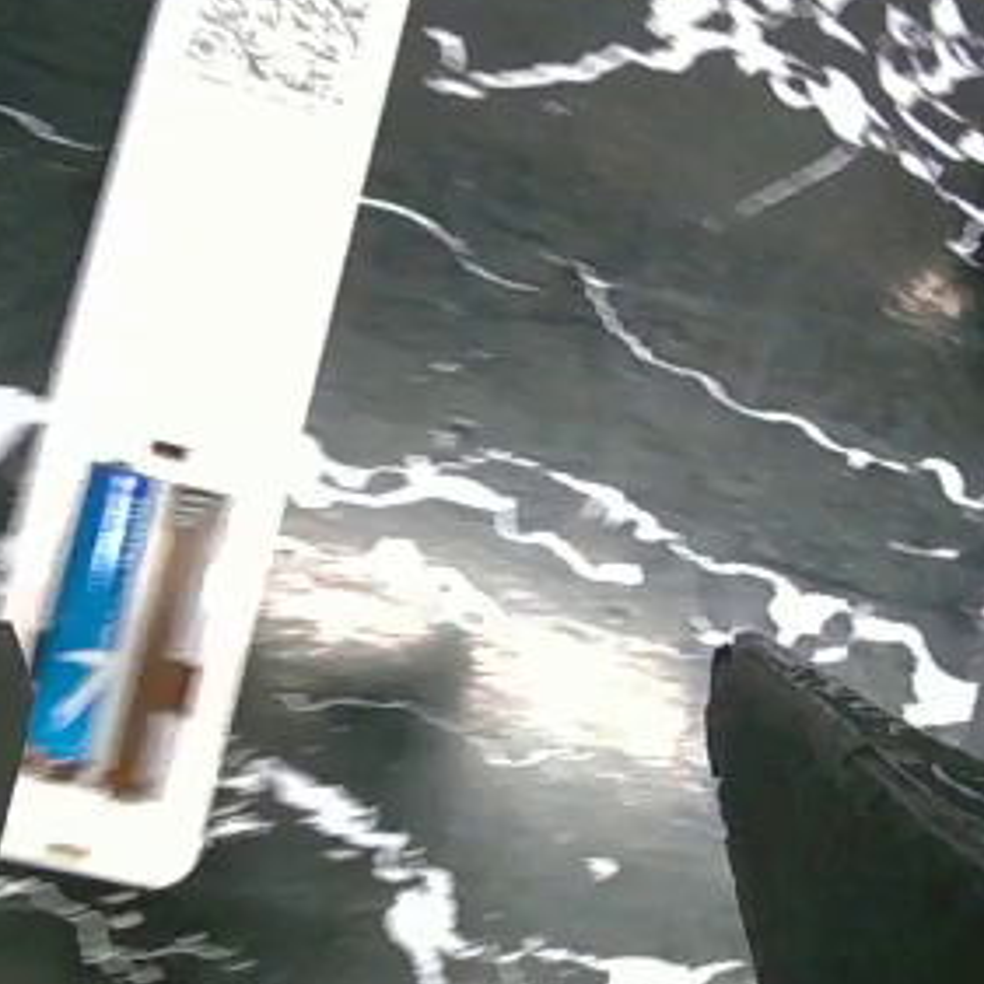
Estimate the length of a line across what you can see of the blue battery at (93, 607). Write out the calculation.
True size ≈ 4.6 cm
Edges: (61, 770), (121, 467)
Apparent size = √((121 − 61)² + (770 − 467)²) = 309 px
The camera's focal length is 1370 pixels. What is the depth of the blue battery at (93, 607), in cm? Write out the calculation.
Depth = focal length × true size ÷ apparent size = 1370 × 4.6 ÷ 309 = 20.4 cm
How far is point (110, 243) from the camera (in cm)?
21.5
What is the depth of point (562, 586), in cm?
22.3
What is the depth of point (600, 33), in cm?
23.2
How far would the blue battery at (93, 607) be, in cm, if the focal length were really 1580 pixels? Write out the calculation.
Depth = focal length × true size ÷ apparent size = 1580 × 4.6 ÷ 309 = 23.5 cm
